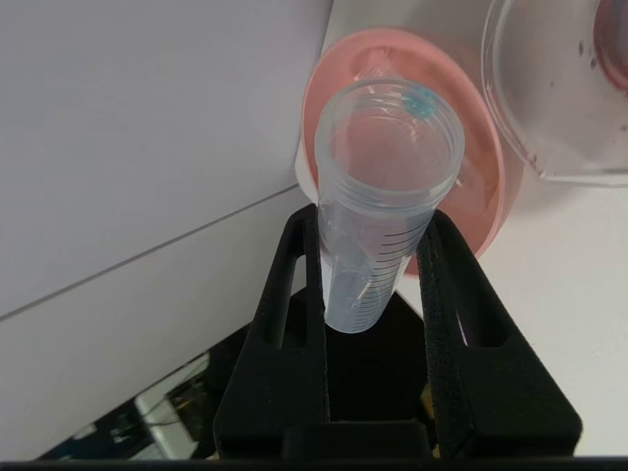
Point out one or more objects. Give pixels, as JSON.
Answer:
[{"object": "clear beaker", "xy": [626, 98]}, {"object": "clear graduated test tube", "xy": [378, 195]}, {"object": "pink bowl", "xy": [494, 190]}]

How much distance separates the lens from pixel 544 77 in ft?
0.763

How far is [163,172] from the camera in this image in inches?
13.21

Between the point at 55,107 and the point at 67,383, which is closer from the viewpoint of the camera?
the point at 55,107

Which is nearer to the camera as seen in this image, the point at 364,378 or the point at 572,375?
the point at 572,375

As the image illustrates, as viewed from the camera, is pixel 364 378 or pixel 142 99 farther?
pixel 364 378

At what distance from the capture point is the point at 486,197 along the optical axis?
260 mm

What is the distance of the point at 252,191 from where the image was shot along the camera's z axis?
44.0 cm

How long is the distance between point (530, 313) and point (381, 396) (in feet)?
2.085

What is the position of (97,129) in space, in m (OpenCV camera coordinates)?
(-0.136, -0.067, 0.272)

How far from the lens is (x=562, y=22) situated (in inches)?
8.33

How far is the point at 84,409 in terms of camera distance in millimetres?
536

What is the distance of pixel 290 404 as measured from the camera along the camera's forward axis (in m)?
0.070

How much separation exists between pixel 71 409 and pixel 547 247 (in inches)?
21.26

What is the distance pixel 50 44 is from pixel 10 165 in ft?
0.256

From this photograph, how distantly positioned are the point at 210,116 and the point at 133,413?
2.815 metres

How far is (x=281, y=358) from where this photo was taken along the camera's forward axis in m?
0.079

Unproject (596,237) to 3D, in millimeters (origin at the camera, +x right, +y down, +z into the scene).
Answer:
(172, 1, 247)
